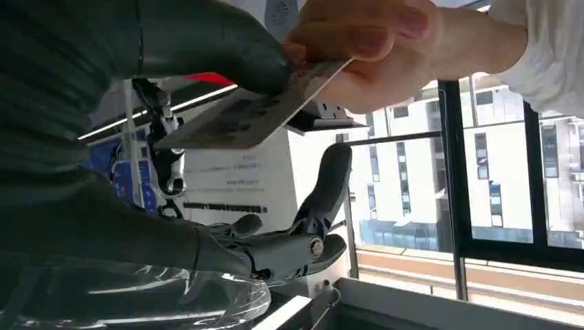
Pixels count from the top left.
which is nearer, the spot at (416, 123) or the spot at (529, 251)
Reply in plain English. The spot at (529, 251) is nearer.
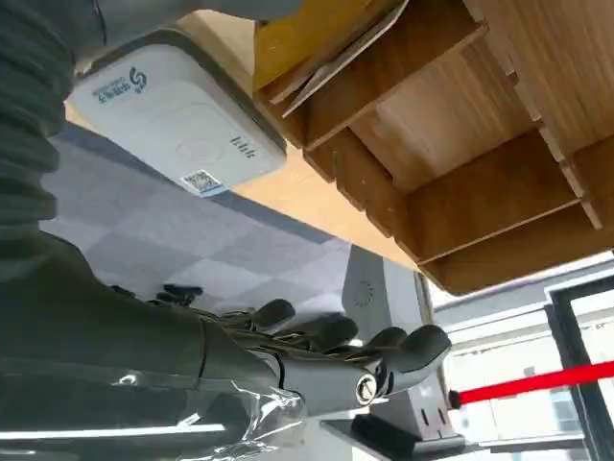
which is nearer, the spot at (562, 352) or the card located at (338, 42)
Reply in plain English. The card located at (338, 42) is nearer.
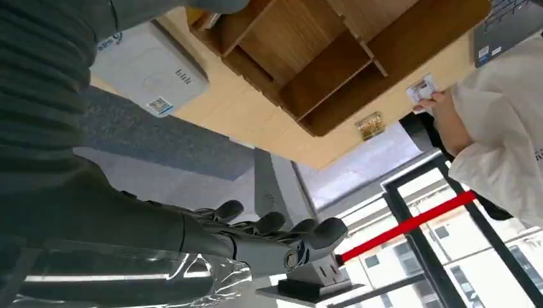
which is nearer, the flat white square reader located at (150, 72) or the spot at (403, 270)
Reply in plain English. The flat white square reader located at (150, 72) is nearer.
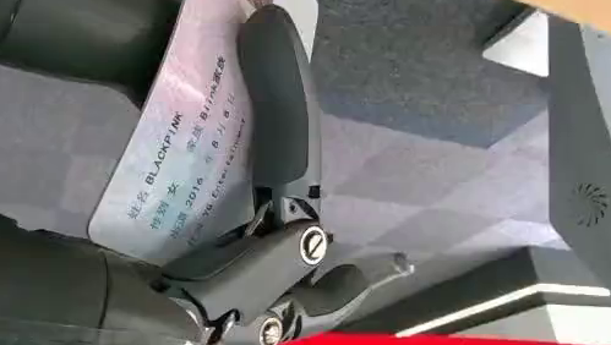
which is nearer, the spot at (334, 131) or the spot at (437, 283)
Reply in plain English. The spot at (334, 131) is nearer.
